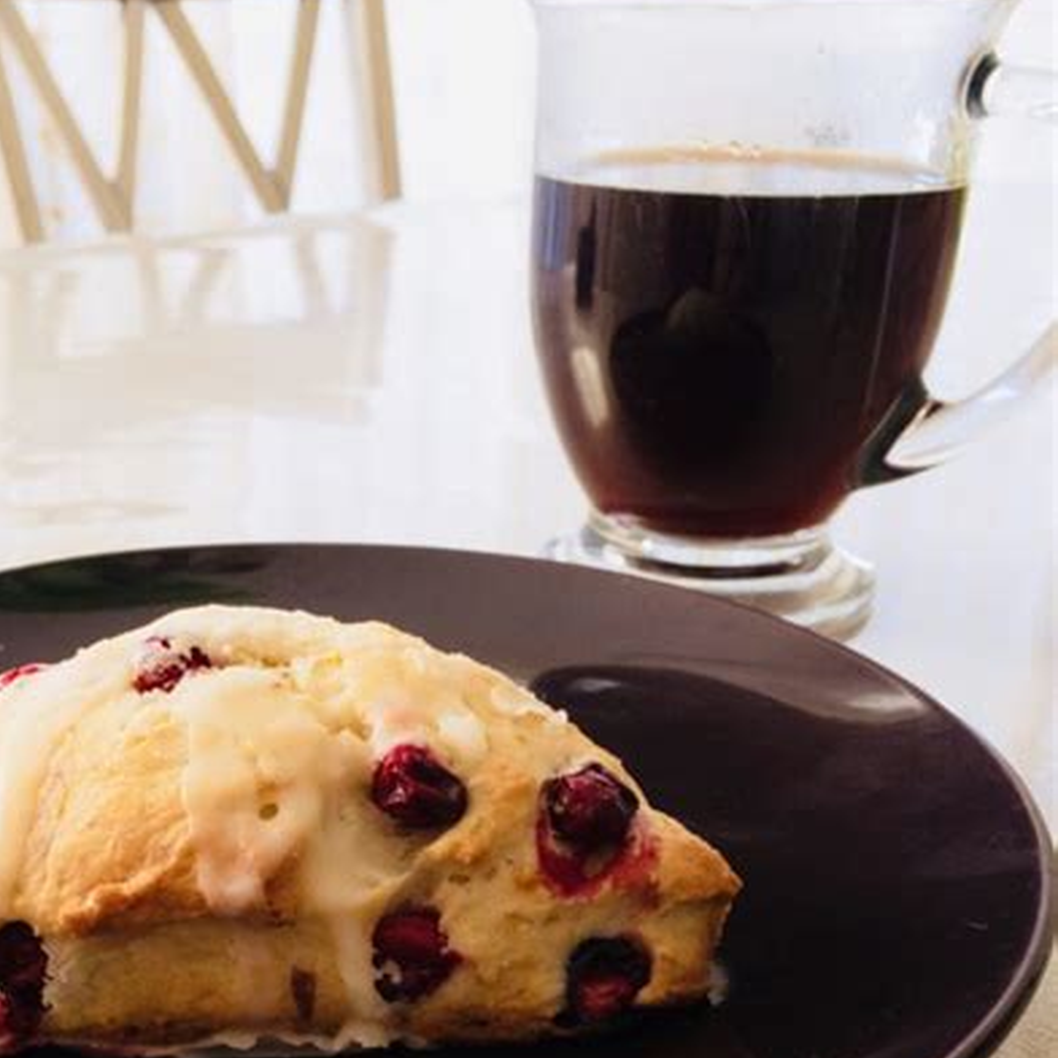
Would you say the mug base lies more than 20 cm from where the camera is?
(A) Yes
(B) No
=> (A)
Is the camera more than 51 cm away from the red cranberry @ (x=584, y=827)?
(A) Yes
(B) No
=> (B)
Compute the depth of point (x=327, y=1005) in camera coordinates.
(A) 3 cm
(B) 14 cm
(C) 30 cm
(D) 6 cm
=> (C)
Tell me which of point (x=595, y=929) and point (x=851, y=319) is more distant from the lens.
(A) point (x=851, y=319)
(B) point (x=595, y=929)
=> (A)
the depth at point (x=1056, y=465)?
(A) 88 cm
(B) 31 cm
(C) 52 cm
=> (C)
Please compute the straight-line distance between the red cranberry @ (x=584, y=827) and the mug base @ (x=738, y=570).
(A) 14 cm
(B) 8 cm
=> (A)
